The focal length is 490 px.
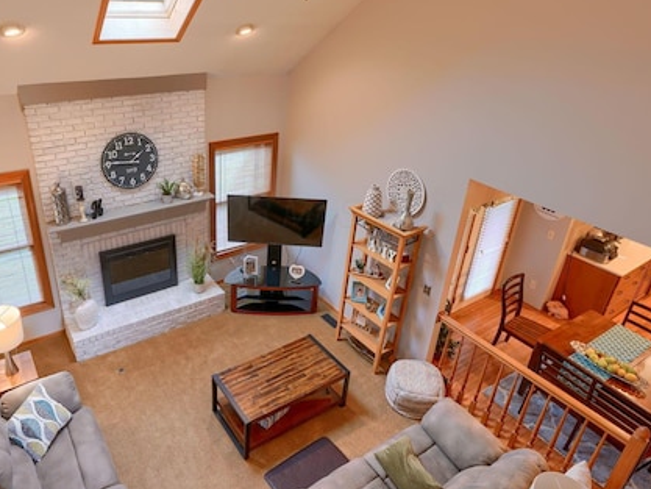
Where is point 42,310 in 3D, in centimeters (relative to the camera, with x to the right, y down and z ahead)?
(-328, 77, 537)

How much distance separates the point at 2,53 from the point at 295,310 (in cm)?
439

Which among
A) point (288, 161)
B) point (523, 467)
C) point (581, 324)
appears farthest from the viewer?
point (288, 161)

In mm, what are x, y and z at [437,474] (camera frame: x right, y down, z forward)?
(865, 1816, 4194)

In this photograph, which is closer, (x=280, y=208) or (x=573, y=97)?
(x=573, y=97)

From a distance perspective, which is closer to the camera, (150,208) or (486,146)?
(486,146)

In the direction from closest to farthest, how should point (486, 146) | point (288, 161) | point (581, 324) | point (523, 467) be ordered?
point (523, 467)
point (486, 146)
point (581, 324)
point (288, 161)

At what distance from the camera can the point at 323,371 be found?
4.93 meters

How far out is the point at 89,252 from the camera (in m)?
5.38

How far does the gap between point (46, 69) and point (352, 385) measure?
14.6ft

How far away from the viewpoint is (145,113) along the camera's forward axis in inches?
206

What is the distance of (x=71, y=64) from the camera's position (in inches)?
165

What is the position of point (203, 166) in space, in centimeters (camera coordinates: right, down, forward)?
(-153, -98, 592)

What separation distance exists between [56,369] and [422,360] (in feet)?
13.2

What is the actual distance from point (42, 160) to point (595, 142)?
490 cm

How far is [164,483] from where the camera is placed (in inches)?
167

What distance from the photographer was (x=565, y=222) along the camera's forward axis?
260 inches

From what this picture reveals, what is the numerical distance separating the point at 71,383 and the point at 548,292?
19.7ft

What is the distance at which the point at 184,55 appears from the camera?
482 cm

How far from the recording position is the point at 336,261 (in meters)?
6.47

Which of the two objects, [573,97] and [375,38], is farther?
[375,38]

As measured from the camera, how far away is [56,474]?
3627 mm

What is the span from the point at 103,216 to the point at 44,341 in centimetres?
172
